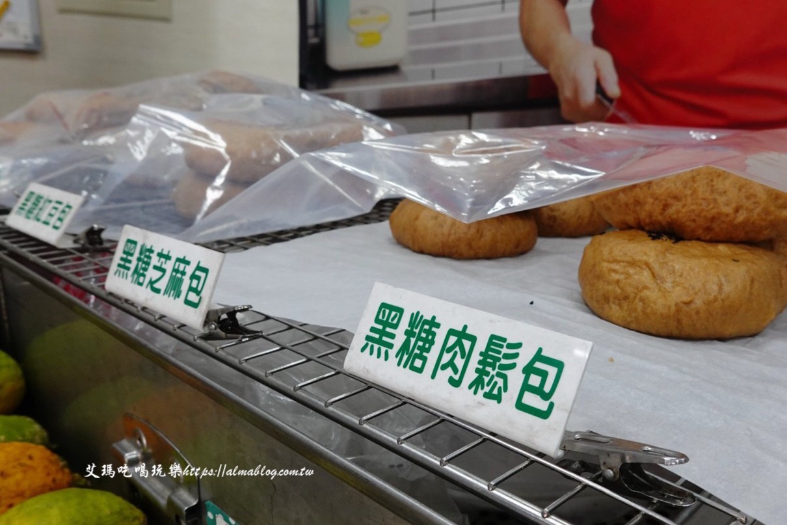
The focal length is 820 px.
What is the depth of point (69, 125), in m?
0.787
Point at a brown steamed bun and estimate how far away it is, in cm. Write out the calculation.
Position in the image: (461, 233)
Edge pixels: (390, 228), (536, 239)
Apparent span = √((536 − 390)² + (239 − 228)²) = 146 px
Real span ≈ 10.5 cm
Depth = focal length × real span / apparent span = 820 × 10.5 / 146 = 59.0 cm
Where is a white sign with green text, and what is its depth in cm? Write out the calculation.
Position in the image: (469, 365)
Edge pixels: (359, 325), (573, 398)
Apparent span = √((573 − 359)² + (398 − 325)²) = 226 px
Real span ≈ 9.4 cm
Depth = focal length × real span / apparent span = 820 × 9.4 / 226 = 34.1 cm
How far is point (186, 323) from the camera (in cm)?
41.9
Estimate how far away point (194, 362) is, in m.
0.430
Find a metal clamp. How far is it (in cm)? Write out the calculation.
Position in the image: (631, 464)
Edge pixels: (565, 433), (694, 498)
Apparent span = √((694 − 565)² + (498 − 433)²) = 144 px
Real span ≈ 5.6 cm
Depth = focal length × real span / apparent span = 820 × 5.6 / 144 = 31.9 cm
